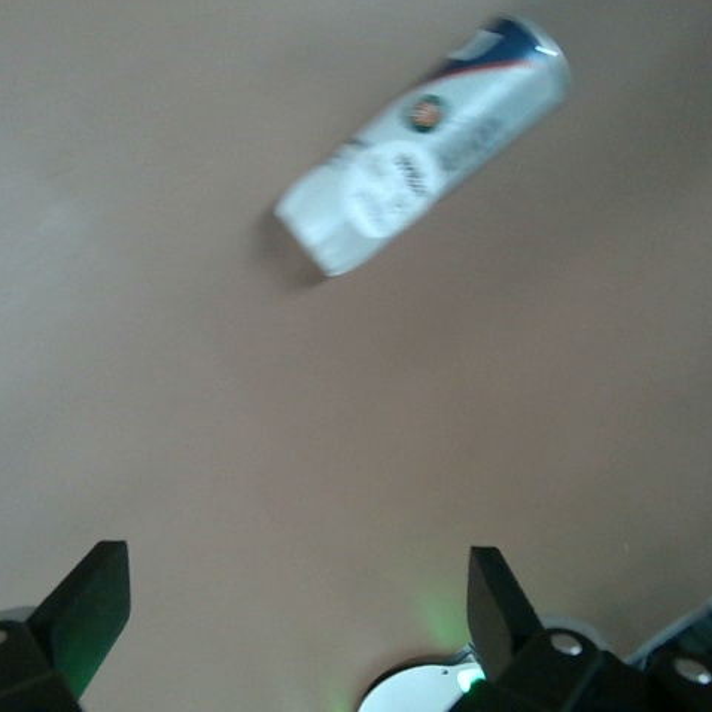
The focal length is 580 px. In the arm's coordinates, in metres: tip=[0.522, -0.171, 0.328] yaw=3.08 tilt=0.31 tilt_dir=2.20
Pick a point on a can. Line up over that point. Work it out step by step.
Can: pixel (423, 146)
Spot straight below the gripper: (240, 307)
Gap right in the image: about 0.130 m
Gap up in the image: about 0.122 m
Image right, in the arm's axes = (cos(yaw), sin(yaw)) = (cos(3.08), sin(3.08)) = (-0.998, 0.062)
Image up, in the arm's axes = (-sin(yaw), cos(yaw)) = (-0.062, -0.998)
Move = gap right * image right + gap up * image up = 0.130 * (-0.998, 0.062) + 0.122 * (-0.062, -0.998) = (-0.137, -0.114) m
New position = tip + move = (0.522, -0.171) + (-0.137, -0.114) = (0.385, -0.285) m
Distance to move = sqrt((-0.137)^2 + (-0.114)^2) = 0.178 m
Lined up before the move (within 0.02 m)? 0.178 >= 0.02, so no
